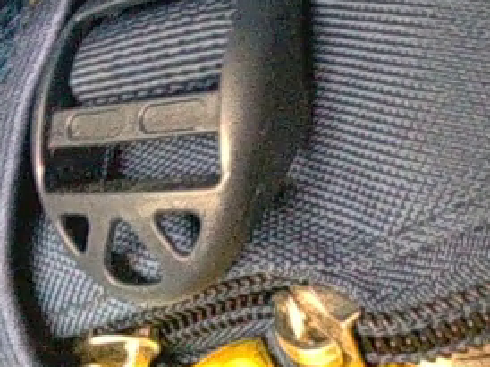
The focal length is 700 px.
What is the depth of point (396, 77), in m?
0.079
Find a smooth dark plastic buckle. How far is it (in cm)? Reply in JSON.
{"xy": [256, 110], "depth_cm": 7.6}
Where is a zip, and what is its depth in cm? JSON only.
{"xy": [478, 315], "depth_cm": 7.4}
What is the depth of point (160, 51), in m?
0.084
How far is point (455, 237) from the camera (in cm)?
7.4
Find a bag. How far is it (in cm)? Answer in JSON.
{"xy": [168, 6], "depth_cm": 8.5}
